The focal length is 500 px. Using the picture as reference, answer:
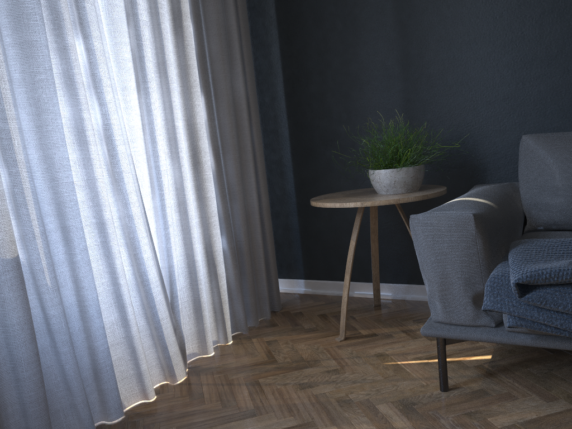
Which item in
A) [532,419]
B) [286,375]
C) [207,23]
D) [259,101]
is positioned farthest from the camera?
[259,101]

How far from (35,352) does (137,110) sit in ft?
3.03

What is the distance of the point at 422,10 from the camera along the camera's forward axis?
2321 millimetres

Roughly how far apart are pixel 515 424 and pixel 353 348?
0.75m

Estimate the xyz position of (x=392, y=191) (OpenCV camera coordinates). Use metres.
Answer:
(0.44, -0.13, 2.06)

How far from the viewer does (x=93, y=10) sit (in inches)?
64.7

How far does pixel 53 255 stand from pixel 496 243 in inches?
55.9

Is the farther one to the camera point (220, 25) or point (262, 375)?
point (220, 25)

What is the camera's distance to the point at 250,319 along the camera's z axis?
2.43m

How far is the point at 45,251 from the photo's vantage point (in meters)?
1.48

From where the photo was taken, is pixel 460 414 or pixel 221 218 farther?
pixel 221 218

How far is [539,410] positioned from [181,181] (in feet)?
4.89

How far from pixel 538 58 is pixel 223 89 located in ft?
4.52

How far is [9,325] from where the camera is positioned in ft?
4.60

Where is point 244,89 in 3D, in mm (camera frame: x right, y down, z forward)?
(-199, -636, 2371)

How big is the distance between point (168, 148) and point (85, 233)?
54 cm

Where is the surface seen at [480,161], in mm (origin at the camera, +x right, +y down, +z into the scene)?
(908, -283, 2310)

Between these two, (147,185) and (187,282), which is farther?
(187,282)

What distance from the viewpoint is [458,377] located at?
1.71 m

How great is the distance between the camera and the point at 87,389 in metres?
1.64

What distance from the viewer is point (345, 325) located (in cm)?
214

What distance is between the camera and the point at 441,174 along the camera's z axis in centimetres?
241

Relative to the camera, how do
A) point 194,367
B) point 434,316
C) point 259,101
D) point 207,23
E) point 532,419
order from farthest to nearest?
point 259,101, point 207,23, point 194,367, point 434,316, point 532,419
